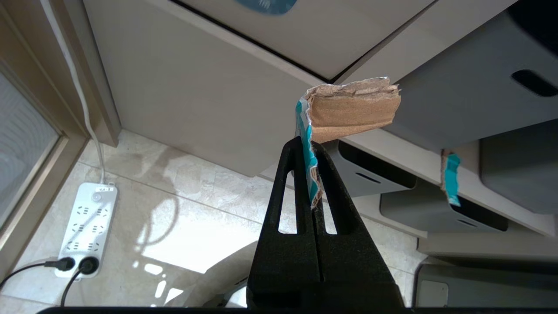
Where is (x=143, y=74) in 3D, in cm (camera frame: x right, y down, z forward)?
(-24.4, -15.5, 51.7)

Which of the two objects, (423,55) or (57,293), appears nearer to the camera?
(423,55)

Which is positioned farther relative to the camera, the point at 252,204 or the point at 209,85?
the point at 252,204

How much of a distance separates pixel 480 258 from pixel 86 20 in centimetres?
120.1

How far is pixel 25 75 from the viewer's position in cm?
46.3

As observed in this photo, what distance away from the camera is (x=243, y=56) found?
1.326 ft

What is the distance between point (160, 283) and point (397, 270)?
838mm

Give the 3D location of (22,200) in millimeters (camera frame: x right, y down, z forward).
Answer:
(-563, 89, 627)

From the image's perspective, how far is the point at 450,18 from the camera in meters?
0.27

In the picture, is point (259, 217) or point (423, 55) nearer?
point (423, 55)

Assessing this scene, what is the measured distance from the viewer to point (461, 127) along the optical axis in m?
0.52

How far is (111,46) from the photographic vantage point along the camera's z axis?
1.516ft

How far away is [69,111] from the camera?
0.65m

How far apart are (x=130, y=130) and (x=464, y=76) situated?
0.81m

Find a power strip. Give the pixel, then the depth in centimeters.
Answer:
(89, 226), 72.1 centimeters

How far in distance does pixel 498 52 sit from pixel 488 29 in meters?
0.04

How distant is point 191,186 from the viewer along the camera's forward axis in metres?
0.87

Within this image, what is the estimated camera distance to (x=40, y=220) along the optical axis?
0.70m
